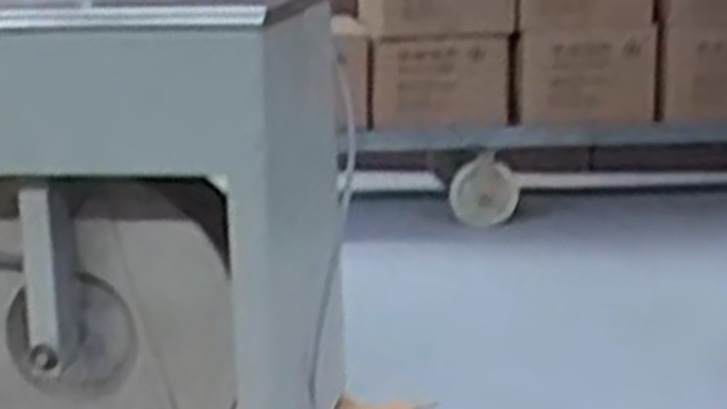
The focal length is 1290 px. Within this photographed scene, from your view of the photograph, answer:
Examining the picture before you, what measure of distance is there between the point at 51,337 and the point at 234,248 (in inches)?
10.51

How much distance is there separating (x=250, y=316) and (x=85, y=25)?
517 mm

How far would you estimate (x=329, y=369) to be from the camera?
203.5cm

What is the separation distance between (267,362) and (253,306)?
95 mm

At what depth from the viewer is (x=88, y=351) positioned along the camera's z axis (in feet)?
5.724

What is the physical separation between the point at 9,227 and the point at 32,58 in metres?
0.298

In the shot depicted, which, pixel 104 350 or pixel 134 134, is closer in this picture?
pixel 134 134

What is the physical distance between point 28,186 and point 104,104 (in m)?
0.175

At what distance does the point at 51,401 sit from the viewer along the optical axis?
174.3 centimetres

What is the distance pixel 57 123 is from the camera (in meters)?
1.521

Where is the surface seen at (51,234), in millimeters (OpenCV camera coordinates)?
(-393, 37, 1603)

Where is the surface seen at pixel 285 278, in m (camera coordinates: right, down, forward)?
(-0.113, 0.106, 1.850)

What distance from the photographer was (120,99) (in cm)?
148.0

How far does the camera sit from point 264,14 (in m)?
1.442

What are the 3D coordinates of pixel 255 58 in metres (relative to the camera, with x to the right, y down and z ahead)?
(-0.125, -0.168, 1.481)

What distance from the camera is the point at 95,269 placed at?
1.674 meters

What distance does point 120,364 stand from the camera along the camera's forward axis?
1.747 meters

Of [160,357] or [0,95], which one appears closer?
[0,95]

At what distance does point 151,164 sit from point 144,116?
8.4cm

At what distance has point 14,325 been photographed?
169.5cm
